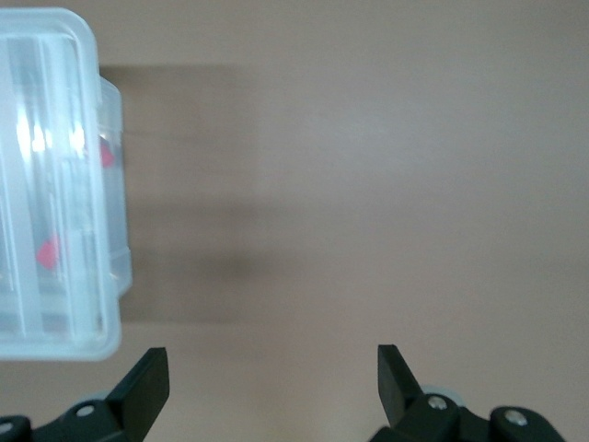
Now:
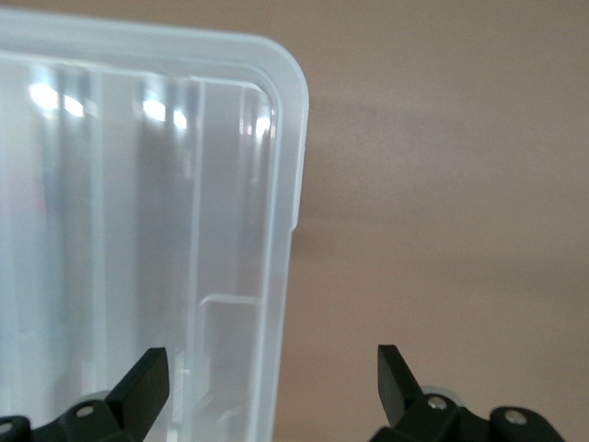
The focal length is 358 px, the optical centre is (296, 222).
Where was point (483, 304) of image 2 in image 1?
[438, 204]
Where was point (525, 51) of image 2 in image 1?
[444, 15]
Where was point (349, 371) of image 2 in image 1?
[342, 266]
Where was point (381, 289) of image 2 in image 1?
[360, 198]
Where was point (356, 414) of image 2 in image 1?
[351, 301]
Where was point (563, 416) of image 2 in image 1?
[509, 290]
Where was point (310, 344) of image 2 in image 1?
[311, 246]
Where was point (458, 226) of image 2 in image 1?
[412, 146]
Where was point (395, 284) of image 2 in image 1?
[370, 193]
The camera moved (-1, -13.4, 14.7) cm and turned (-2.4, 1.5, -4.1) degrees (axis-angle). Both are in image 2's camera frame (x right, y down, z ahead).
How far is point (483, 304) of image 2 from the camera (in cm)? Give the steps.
Same point in image 1: (438, 204)
Lens distortion: small
With the camera's turn undone = (438, 204) rotated by (2.4, -1.5, 4.1) degrees = (429, 199)
Shift in y = 199 - 304 = -105 px
Pixels from centre = 199 - 222 = -23 px
Depth = (focal length × move down - pixels from centre × move ahead) / shift = (358 × (-13.4) - (-23) × 14.7) / (-105) = (-4797.2 - (-338.1)) / (-105) = -4459.1 / (-105) = 42.5 cm
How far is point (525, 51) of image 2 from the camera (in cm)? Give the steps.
Same point in image 1: (444, 15)
Lens distortion: small
With the camera's turn undone = (444, 15) rotated by (2.4, -1.5, 4.1) degrees = (452, 8)
Shift in x = 452 - 525 = -73 px
Pixels from centre = 452 - 296 = 156 px
Depth = (focal length × move right - pixels from centre × move ahead) / shift = (358 × (-1) - 156 × 14.7) / (-73) = (-358 - 2293.2) / (-73) = -2651.2 / (-73) = 36.3 cm
